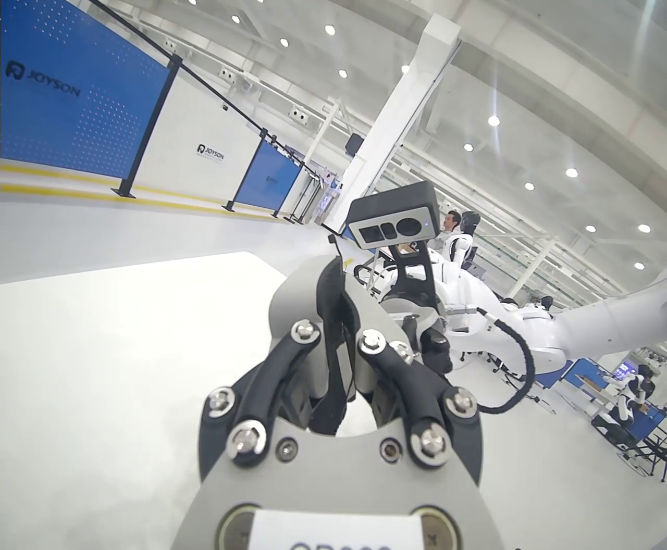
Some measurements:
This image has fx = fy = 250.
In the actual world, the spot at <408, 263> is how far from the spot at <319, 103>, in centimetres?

580.4 centimetres

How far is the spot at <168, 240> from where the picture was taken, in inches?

71.2 inches

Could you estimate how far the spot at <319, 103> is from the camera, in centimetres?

489.9 centimetres

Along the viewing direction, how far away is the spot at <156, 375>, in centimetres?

29.0 centimetres

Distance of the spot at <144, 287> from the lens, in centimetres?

40.4 centimetres

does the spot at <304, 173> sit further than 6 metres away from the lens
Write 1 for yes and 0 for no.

0

